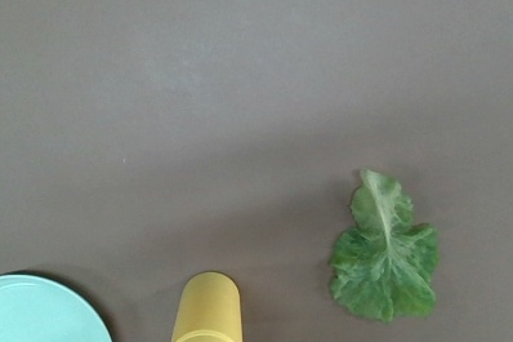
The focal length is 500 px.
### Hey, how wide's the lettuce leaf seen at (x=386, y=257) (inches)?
approximately 4.3 in

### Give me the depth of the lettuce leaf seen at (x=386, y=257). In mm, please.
approximately 521 mm

